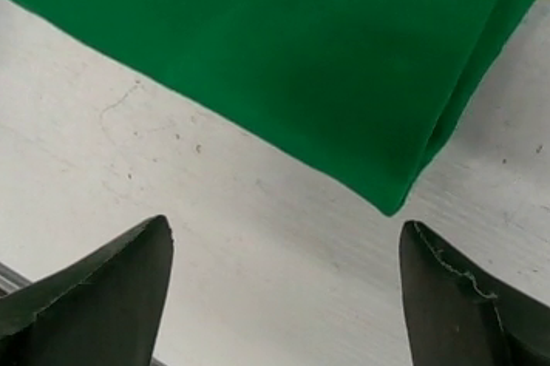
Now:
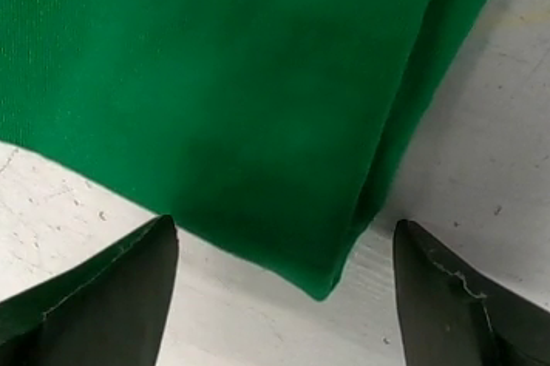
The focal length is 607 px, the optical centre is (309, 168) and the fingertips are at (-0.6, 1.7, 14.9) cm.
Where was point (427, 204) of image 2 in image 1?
[484, 142]
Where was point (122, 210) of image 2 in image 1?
[217, 143]
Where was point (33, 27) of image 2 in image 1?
out of view
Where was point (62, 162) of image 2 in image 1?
[181, 92]
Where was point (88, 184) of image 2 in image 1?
[195, 118]
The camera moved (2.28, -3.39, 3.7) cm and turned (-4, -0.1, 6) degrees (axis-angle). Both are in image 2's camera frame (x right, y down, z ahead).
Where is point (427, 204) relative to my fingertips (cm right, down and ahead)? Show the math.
Same point in image 1: (484, 142)
Lens distortion: small
Without the rotation = (484, 142) rotated by (4, 0.1, -6) degrees = (480, 81)
Parallax in y = 81 - 204 = -123 px
Pixels from centre = 81 - 168 = -87 px
Depth = (focal length * move down - pixels from centre * move ahead) / parallax = (607 * (-3.39) - (-87) * 3.7) / (-123) = (-2057.73 - (-321.9)) / (-123) = -1735.83 / (-123) = 14.1 cm
Right of the camera = (x - centre x) * depth / focal length = (427 - 309) * 14.1 / 607 = 2.7 cm
Down from the camera = (y - centre y) * depth / focal length = (204 - 168) * 14.1 / 607 = 0.8 cm
From the fingertips = (right, down, depth) - fingertips = (2.7, 0.8, 14.1) - (-0.6, 1.7, 14.9) = (3.3, -0.9, -0.8) cm
Between the fingers? maybe
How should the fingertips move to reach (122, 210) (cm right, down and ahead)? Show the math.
Same point in image 1: (217, 143)
Lens distortion: small
Without the rotation = (217, 143) rotated by (4, 0.1, -6) degrees = (213, 110)
Parallax in y = 110 - 210 = -100 px
Pixels from centre = 110 - 168 = -58 px
Depth = (focal length * move down - pixels from centre * move ahead) / parallax = (607 * (-3.39) - (-58) * 3.7) / (-100) = (-2057.73 - (-214.6)) / (-100) = -1843.13 / (-100) = 18.4 cm
Right of the camera = (x - centre x) * depth / focal length = (122 - 309) * 18.4 / 607 = -5.7 cm
Down from the camera = (y - centre y) * depth / focal length = (210 - 168) * 18.4 / 607 = 1.3 cm
From the fingertips = (right, down, depth) - fingertips = (-5.7, 1.3, 18.4) - (-0.6, 1.7, 14.9) = (-5.1, -0.4, 3.5) cm
Between the fingers? no
